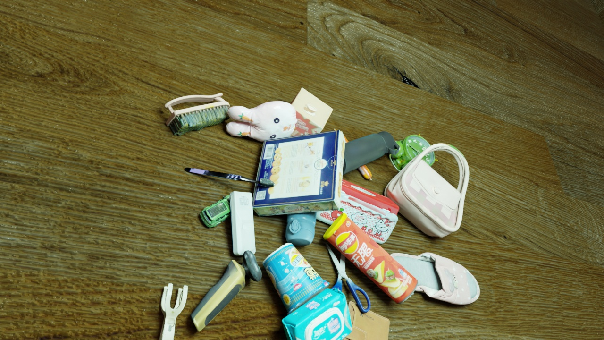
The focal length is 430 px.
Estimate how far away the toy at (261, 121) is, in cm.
97.1
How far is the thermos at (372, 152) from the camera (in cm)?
105.2
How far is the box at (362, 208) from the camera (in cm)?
101.8
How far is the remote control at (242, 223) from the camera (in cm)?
85.6
